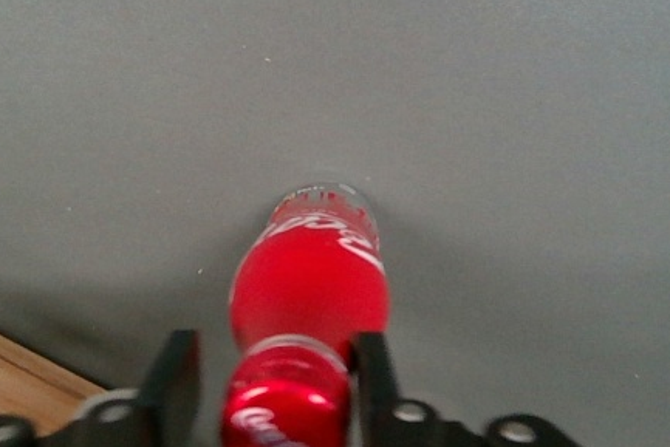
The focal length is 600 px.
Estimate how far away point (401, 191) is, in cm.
30.3
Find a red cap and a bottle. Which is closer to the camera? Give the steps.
Red cap: pixel (285, 416), depth ~ 12.5 cm
Bottle: pixel (308, 288), depth ~ 17.0 cm
Comparison: 12.5 < 17.0
Closer to the camera: red cap
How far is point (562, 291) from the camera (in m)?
0.306
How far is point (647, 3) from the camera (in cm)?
28.7
